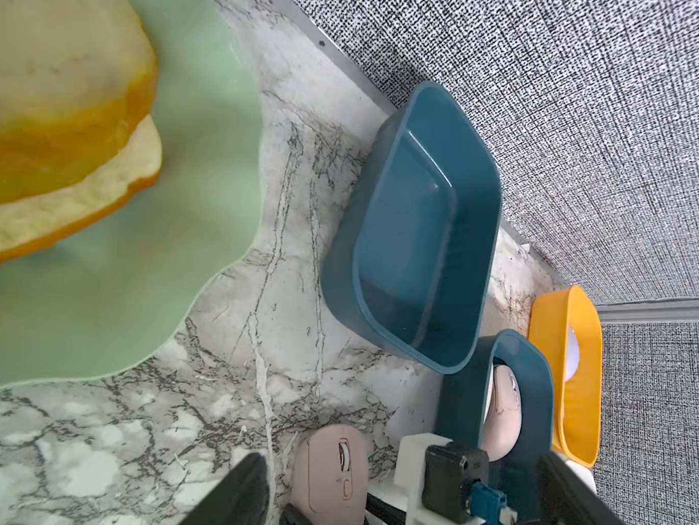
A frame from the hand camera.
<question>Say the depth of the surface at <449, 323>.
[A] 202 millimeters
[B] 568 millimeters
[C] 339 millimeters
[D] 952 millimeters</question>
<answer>[C]</answer>
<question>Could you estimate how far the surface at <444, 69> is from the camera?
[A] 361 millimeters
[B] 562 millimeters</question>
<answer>[A]</answer>
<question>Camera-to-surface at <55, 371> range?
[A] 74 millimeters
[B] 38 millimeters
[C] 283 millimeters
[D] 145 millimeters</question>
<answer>[D]</answer>
